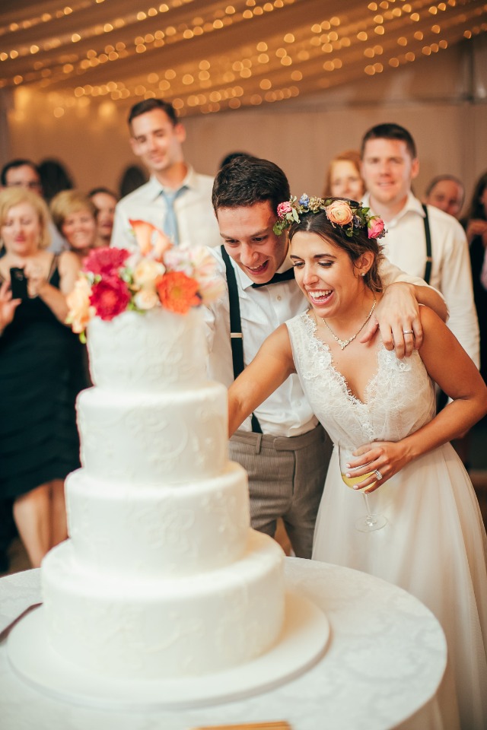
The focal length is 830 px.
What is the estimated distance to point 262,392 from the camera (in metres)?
2.51

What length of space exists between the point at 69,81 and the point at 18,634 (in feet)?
21.8

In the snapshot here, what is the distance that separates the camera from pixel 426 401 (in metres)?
2.47

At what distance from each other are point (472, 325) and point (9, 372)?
7.50 ft

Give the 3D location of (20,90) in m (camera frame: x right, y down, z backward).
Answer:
(-2.04, -2.51, -7.62)

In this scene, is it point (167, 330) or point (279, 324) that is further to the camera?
point (279, 324)

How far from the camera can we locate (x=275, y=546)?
1.98 metres

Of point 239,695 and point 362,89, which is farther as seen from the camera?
point 362,89

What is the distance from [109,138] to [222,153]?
1.38 meters

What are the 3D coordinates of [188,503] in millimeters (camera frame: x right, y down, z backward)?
(-117, 295, -1770)

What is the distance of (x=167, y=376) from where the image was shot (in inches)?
71.6

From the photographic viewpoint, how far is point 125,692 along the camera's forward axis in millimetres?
1685

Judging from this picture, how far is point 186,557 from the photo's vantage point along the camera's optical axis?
1778 millimetres

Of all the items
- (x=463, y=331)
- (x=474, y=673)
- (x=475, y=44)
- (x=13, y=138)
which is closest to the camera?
(x=474, y=673)

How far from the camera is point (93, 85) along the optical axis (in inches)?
311

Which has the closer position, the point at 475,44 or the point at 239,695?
the point at 239,695

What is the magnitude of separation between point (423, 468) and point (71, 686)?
49.1 inches

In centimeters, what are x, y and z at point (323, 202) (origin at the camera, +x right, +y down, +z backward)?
(23, -47, -243)

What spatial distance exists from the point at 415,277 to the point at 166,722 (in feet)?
5.48

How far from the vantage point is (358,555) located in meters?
2.55

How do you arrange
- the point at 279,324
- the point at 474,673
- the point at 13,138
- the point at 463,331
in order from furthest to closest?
the point at 13,138, the point at 463,331, the point at 279,324, the point at 474,673

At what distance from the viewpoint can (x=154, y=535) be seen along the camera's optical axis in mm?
1762

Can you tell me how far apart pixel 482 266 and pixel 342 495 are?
3.27 metres
